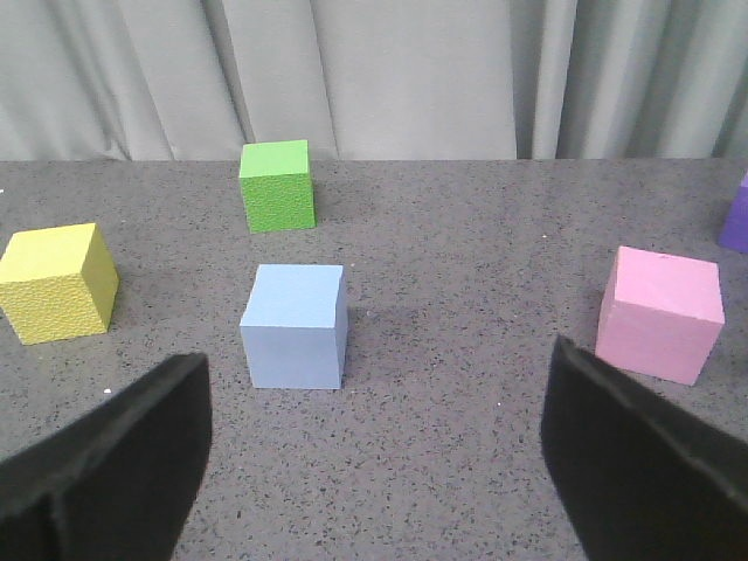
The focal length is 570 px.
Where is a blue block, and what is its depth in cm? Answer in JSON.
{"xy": [295, 320], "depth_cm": 35.6}
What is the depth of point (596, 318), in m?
0.434
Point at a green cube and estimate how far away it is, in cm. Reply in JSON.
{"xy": [274, 170], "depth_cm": 50.5}
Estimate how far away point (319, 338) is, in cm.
35.8
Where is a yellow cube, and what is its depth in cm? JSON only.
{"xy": [59, 274], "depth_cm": 40.0}
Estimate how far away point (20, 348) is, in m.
0.429
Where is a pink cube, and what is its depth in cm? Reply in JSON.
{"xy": [660, 314], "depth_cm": 35.8}
